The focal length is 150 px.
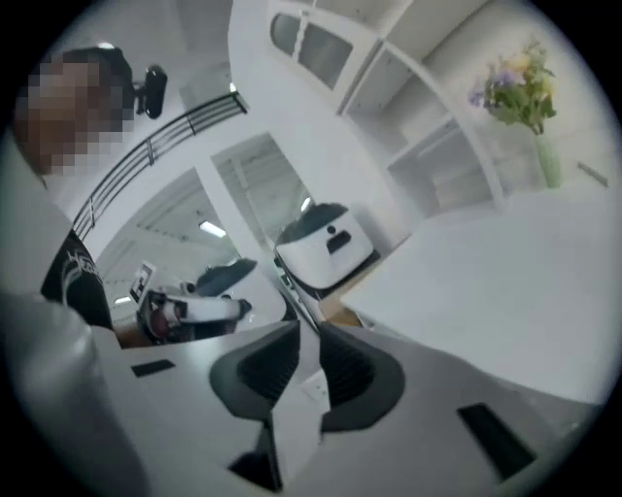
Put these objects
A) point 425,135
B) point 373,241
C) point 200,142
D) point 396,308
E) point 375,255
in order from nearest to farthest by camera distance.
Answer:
point 396,308
point 425,135
point 375,255
point 373,241
point 200,142

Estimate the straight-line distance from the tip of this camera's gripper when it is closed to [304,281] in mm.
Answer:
715

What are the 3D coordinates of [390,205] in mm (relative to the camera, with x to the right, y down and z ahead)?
(448, -263, 775)

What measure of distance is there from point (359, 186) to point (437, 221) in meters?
0.612

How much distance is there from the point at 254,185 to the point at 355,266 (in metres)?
2.702

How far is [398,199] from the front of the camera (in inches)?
17.51

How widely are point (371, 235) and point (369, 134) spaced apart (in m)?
0.754

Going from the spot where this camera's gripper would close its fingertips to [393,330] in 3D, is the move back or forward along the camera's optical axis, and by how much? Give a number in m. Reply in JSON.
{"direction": "forward", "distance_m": 0.084}

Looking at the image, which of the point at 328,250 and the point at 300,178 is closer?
the point at 328,250

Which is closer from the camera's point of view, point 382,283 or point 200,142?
point 382,283

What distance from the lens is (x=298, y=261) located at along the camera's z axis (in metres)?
0.802

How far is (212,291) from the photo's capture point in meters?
0.612

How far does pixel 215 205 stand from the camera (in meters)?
1.307

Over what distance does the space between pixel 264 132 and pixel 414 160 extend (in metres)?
1.818

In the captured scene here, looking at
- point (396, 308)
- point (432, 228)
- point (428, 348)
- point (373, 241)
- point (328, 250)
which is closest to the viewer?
point (428, 348)

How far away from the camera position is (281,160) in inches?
97.30

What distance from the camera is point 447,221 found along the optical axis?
1.174 ft

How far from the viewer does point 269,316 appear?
70.0 centimetres

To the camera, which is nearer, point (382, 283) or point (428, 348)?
point (428, 348)

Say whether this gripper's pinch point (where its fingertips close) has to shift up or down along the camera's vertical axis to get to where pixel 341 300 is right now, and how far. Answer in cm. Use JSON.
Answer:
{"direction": "down", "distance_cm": 7.9}

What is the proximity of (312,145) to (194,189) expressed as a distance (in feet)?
6.699

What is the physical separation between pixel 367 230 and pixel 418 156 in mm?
653

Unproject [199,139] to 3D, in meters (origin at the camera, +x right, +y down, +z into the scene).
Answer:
(-1.390, -1.367, 1.268)

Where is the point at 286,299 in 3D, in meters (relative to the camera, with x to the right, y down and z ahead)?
(-0.164, 0.301, 0.863)

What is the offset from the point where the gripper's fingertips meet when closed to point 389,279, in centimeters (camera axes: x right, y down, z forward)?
(19.0, 1.6, 21.9)

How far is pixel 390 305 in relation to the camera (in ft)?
0.801

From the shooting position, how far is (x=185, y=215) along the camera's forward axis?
7.064 ft
